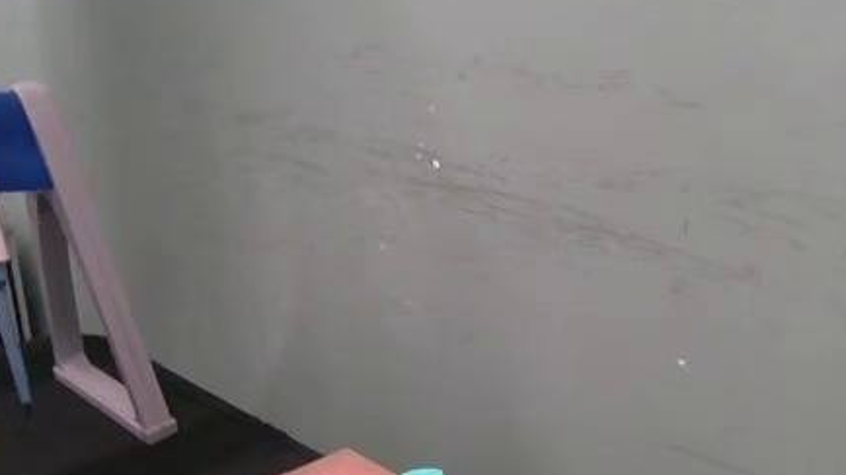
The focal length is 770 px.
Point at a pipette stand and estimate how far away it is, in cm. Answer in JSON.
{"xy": [26, 150], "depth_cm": 53.6}
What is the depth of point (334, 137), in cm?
93.9
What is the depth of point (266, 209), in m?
1.063
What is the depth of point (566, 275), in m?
0.786
